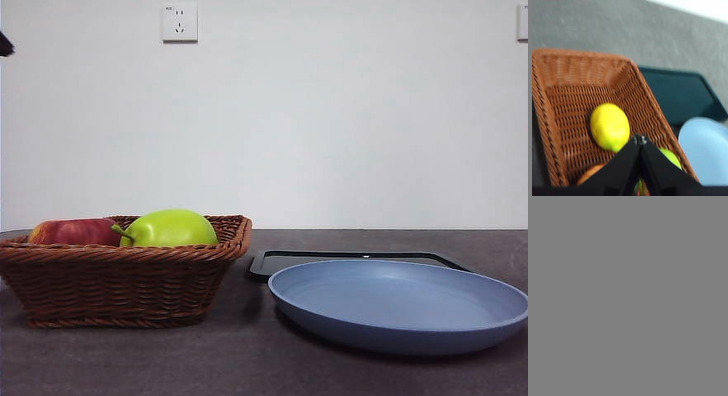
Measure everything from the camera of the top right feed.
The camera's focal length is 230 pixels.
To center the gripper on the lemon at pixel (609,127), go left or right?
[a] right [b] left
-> b
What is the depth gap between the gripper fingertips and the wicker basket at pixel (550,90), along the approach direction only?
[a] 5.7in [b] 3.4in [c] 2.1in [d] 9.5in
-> d
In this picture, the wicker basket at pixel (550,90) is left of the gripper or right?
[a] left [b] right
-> a
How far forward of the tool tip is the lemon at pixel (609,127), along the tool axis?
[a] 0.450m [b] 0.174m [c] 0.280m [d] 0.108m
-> b
